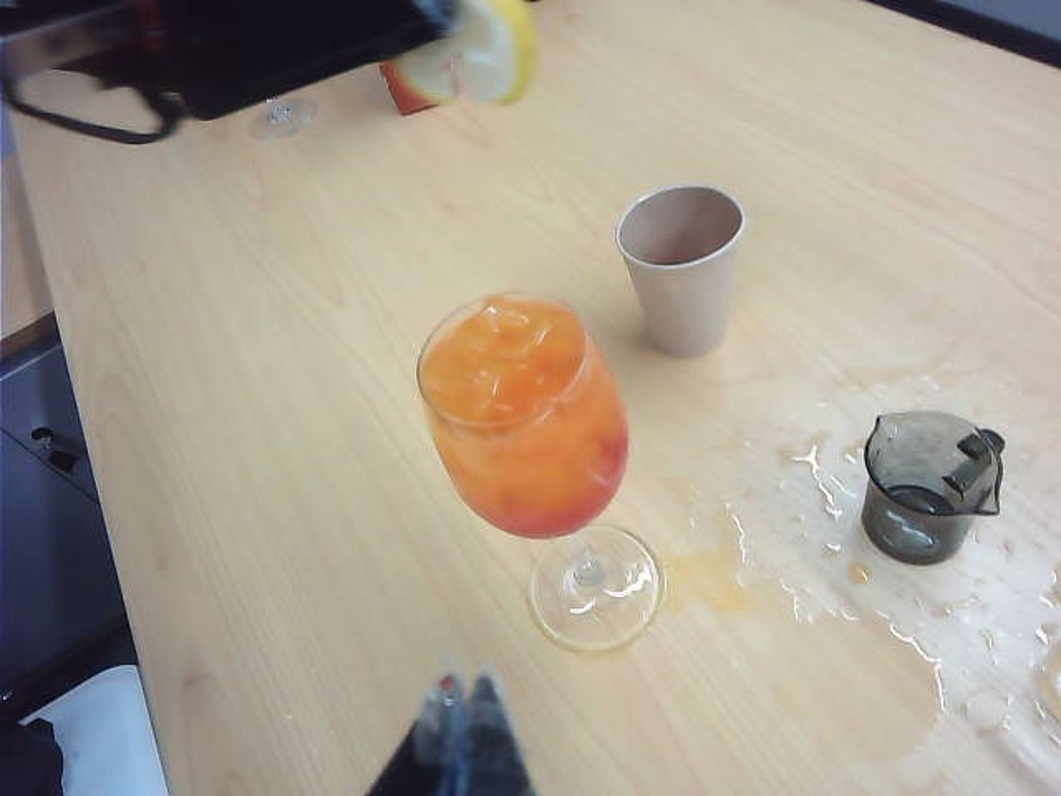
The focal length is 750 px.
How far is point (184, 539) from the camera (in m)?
0.510
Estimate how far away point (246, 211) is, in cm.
74.6
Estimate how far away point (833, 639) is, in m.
0.379
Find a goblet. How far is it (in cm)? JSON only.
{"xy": [526, 417], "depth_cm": 25.4}
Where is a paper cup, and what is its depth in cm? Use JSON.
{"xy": [680, 267], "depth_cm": 43.2}
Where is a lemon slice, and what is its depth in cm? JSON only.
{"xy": [483, 50], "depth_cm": 22.9}
